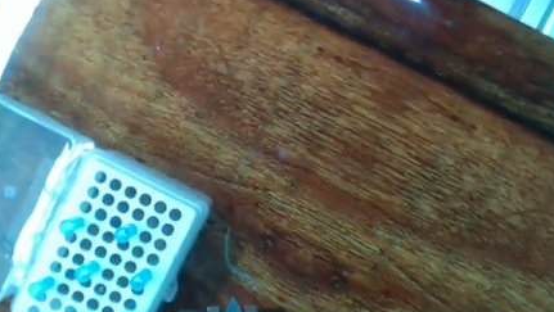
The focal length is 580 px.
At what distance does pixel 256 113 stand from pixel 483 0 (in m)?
0.17

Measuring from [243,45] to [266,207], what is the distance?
11.6cm

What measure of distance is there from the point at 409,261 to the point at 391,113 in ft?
0.34

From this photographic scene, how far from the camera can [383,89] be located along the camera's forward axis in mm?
413

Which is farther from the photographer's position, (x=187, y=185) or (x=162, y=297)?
(x=187, y=185)

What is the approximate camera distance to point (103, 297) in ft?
1.18

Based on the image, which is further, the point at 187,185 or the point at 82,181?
the point at 187,185

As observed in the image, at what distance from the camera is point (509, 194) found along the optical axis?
0.42 meters

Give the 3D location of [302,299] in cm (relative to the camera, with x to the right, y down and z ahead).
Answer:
(1.8, 10.3, 41.7)

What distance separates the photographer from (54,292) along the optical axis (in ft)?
1.17

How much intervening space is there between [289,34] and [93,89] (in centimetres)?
14.6

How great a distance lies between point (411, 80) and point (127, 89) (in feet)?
0.66

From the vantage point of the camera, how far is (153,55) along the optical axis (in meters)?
0.41

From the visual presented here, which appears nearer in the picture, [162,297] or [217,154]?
[162,297]

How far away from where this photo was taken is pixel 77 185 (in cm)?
35.6

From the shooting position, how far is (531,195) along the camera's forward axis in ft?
1.37

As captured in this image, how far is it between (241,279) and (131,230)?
0.10 metres

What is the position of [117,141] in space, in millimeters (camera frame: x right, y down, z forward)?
(-115, -10, 413)

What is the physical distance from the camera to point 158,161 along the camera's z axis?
41.4 centimetres

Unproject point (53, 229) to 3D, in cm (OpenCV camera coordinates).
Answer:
(-14.0, 4.6, 35.8)

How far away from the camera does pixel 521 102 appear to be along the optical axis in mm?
414
